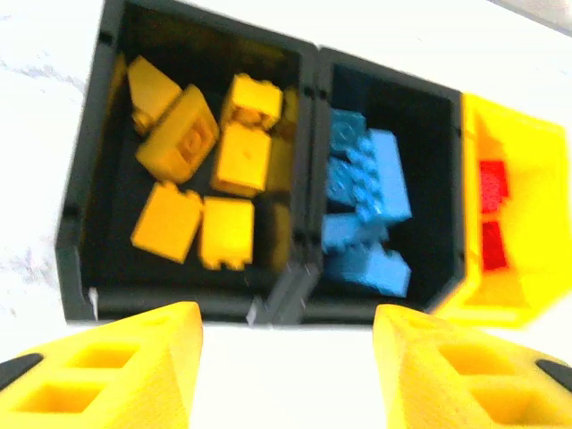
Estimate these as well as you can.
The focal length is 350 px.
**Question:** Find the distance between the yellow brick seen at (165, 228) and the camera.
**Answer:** 213 millimetres.

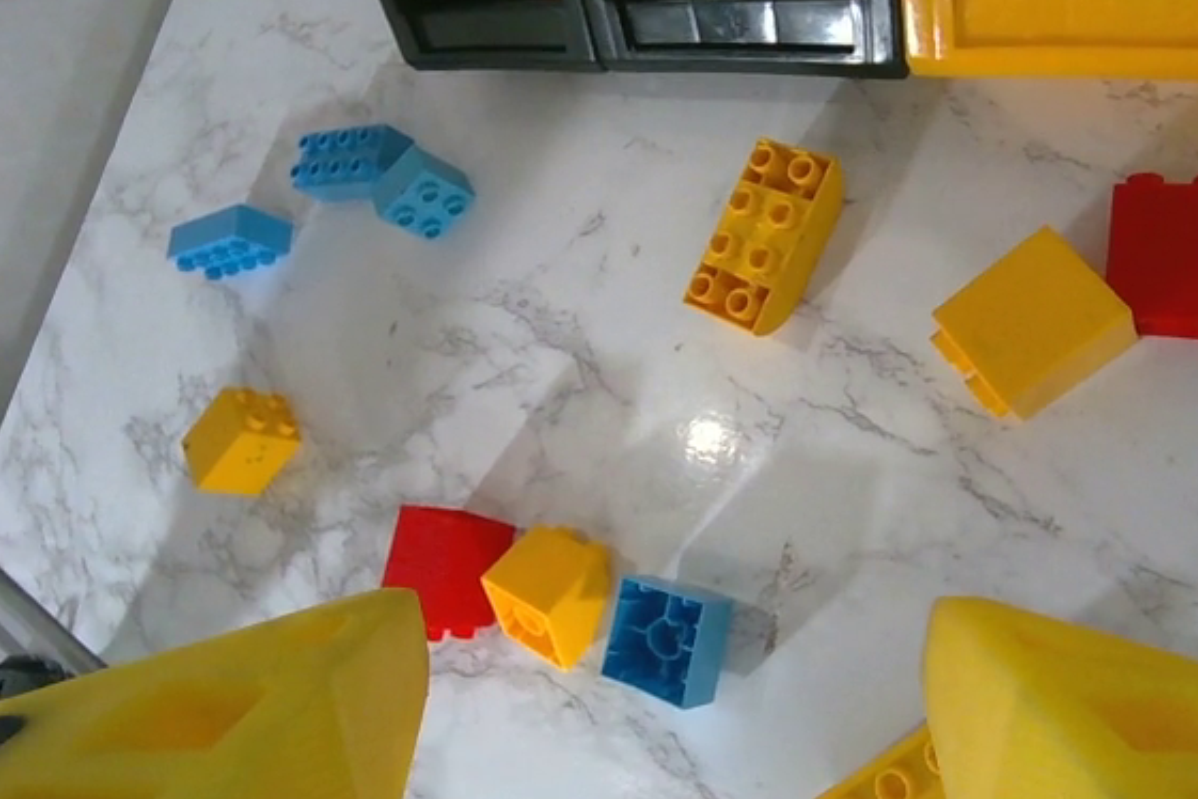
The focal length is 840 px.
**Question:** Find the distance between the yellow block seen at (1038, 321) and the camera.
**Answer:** 215 millimetres.

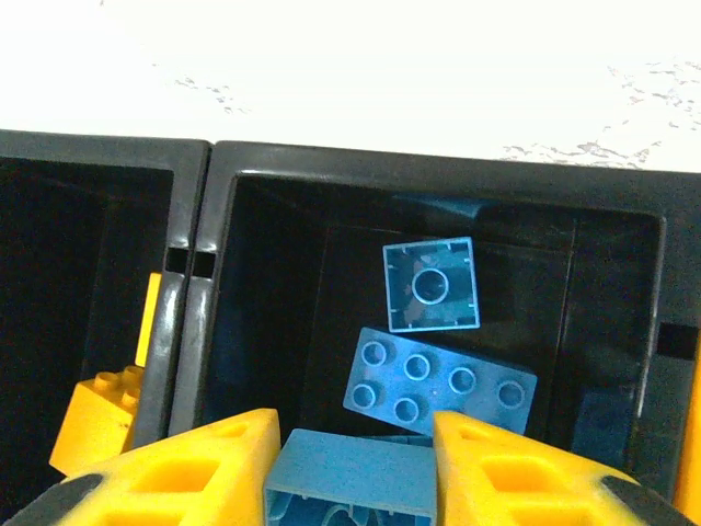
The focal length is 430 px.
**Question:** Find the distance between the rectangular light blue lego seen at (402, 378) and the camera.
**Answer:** 155 millimetres.

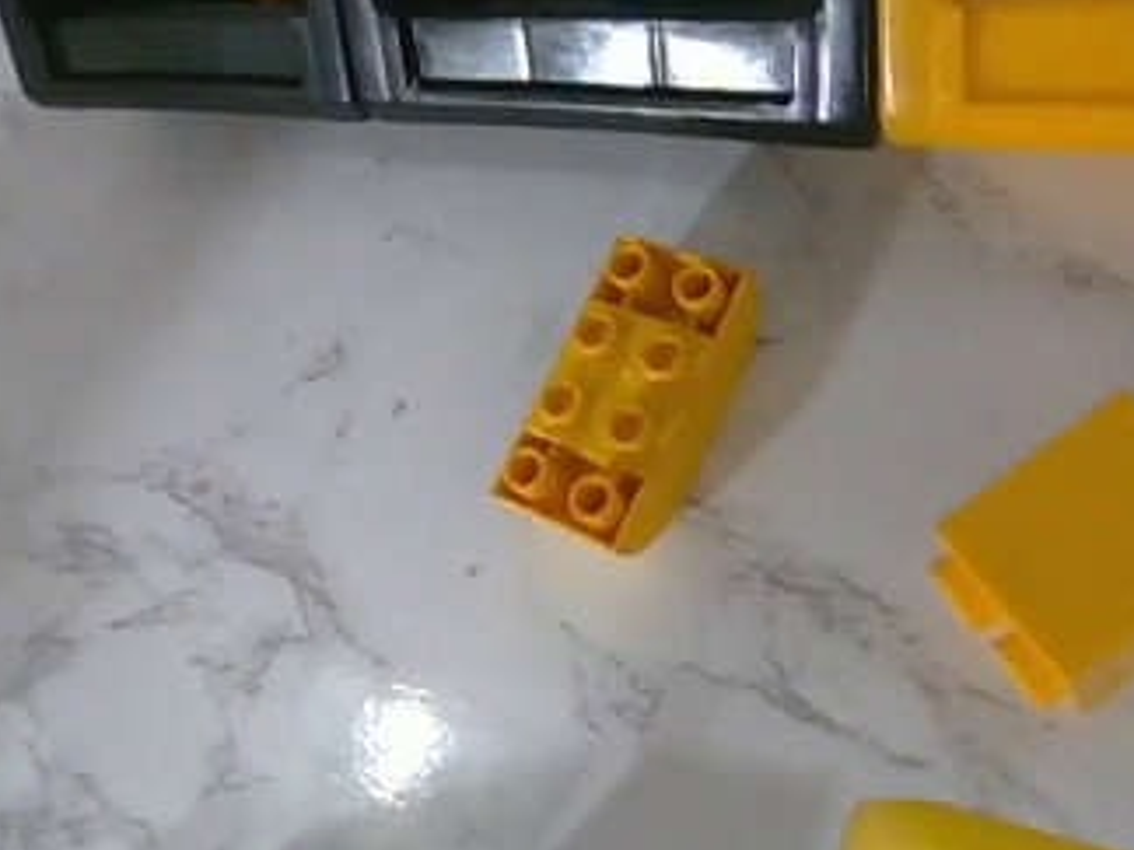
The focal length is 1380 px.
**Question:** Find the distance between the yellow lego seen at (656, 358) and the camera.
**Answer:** 278 millimetres.

